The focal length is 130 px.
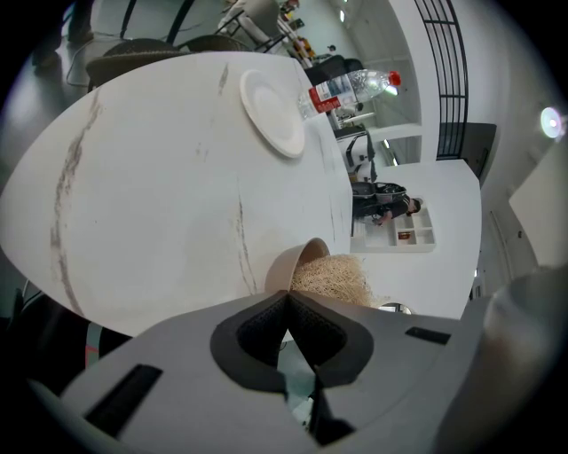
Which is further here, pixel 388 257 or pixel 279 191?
pixel 388 257

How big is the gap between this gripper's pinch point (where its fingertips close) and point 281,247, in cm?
6.9

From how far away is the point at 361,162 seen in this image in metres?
2.18

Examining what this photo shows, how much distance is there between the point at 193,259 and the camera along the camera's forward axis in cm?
8.7

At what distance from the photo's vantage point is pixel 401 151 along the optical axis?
3.42 m

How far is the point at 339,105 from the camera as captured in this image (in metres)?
0.22

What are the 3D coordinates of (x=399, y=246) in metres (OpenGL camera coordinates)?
(1.804, -0.343, -1.723)

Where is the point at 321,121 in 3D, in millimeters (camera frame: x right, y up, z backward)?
(122, 348, -376)

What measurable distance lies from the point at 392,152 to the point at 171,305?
6468 millimetres

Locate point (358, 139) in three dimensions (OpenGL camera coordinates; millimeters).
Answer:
(1240, 1464, -1893)

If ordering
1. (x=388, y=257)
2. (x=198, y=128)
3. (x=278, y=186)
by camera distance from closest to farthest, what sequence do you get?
1. (x=198, y=128)
2. (x=278, y=186)
3. (x=388, y=257)

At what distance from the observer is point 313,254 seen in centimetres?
16.8

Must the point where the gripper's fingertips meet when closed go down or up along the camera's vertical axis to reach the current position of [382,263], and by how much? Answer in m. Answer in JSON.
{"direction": "down", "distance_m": 0.576}

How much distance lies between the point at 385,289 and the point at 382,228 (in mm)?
1047

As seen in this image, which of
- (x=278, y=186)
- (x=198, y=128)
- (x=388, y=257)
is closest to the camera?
(x=198, y=128)

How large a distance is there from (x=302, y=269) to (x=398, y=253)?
250.0 cm

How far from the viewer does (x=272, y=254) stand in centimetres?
15.8

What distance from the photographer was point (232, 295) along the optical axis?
110 mm

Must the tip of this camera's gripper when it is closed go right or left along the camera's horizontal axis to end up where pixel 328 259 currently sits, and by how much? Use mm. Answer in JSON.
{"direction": "right", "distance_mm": 34}

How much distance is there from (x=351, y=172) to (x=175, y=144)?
9.471ft

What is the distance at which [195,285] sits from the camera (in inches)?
3.36

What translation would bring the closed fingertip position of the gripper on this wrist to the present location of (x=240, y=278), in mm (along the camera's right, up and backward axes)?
(-50, 2, -10)

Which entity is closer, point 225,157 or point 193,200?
point 193,200

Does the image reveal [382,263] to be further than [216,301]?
Yes

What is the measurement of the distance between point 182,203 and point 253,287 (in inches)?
4.05

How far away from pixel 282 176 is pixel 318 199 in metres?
0.13

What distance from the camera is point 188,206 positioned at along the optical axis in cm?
8.7
